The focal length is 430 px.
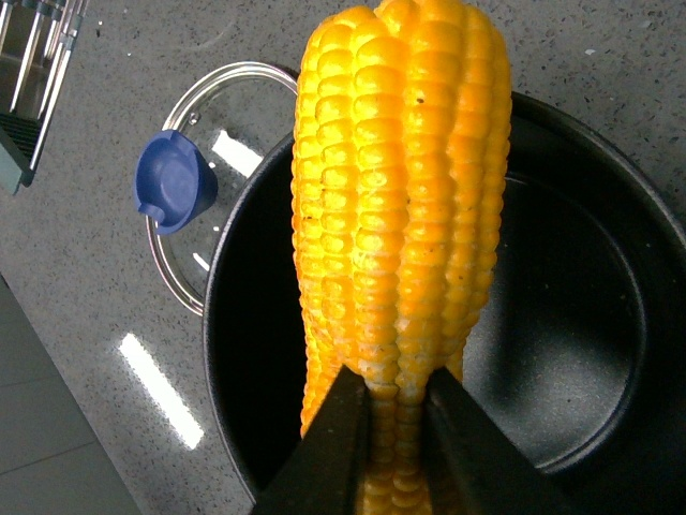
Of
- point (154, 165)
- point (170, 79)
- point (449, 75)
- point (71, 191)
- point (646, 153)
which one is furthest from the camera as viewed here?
point (71, 191)

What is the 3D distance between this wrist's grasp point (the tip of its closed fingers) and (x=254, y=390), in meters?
0.098

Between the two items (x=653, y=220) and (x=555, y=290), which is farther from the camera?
(x=555, y=290)

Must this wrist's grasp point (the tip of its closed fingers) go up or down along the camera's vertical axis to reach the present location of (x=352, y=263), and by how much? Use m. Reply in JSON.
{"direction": "up", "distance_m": 0.022}

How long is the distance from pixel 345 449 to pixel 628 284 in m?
0.155

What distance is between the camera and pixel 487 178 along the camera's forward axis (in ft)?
0.281

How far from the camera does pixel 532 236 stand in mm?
188

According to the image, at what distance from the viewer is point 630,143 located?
0.169 metres

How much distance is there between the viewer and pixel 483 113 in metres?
0.082

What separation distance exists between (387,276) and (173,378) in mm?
290

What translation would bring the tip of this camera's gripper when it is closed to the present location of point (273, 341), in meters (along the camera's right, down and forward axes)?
(-0.039, 0.013, 0.093)

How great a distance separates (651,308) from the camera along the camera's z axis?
0.534 ft

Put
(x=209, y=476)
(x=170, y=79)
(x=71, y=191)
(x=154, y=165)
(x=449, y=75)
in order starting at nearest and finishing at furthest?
(x=449, y=75)
(x=154, y=165)
(x=209, y=476)
(x=170, y=79)
(x=71, y=191)

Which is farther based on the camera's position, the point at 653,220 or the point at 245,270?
the point at 245,270

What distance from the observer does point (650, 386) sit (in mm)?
162

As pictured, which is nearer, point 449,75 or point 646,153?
point 449,75

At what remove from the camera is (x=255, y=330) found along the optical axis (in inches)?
7.37

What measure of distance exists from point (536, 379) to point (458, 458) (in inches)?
5.47

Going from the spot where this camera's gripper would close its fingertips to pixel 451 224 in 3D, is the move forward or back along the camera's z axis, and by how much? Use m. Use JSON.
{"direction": "back", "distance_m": 0.018}

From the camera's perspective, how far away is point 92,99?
0.391m

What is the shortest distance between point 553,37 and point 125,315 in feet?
1.170

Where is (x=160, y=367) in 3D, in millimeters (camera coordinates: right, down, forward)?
(-143, 82, 332)

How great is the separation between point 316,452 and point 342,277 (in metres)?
0.034

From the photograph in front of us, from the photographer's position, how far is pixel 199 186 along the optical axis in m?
0.227

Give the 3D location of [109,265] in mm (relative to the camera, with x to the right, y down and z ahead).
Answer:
(-206, 3, 373)

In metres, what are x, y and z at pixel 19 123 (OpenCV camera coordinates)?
(-0.369, -0.158, 0.481)

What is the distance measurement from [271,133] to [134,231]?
163mm
